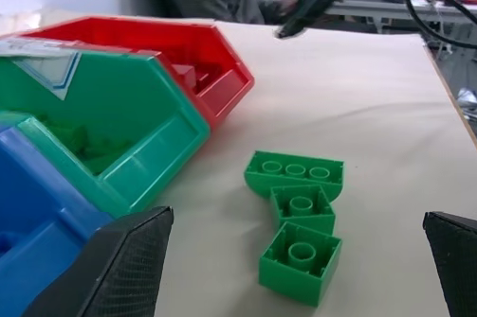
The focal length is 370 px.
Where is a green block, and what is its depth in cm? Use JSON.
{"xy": [297, 267], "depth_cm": 17.7}
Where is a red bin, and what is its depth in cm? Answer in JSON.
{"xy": [195, 54], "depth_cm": 36.2}
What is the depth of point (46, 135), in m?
0.170
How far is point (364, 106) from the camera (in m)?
0.388
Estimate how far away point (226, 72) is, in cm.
33.5
